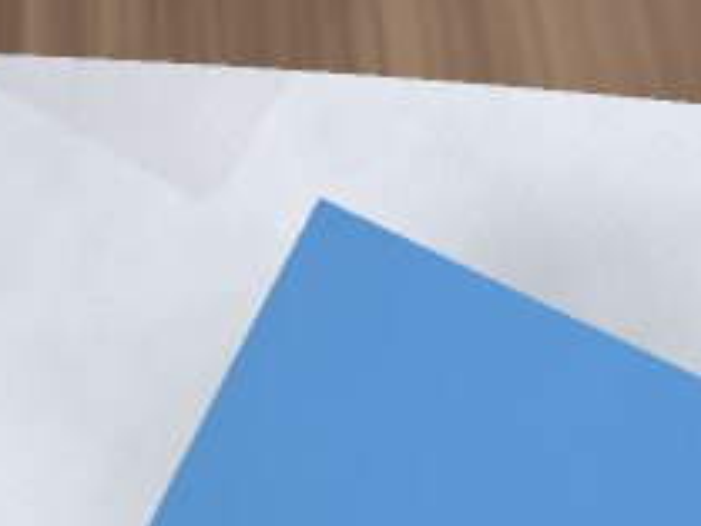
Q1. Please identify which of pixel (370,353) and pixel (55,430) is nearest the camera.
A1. pixel (370,353)

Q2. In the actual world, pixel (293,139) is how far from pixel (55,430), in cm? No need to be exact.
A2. 6 cm

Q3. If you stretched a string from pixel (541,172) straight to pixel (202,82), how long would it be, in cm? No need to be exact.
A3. 5 cm

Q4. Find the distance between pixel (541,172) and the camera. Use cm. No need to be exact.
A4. 15 cm

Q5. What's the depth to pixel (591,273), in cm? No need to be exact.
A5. 14 cm

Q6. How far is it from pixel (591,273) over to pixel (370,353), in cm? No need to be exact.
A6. 5 cm

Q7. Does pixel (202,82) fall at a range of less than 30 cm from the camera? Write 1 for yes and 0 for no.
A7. 1

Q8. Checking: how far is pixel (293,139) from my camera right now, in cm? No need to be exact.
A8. 16 cm

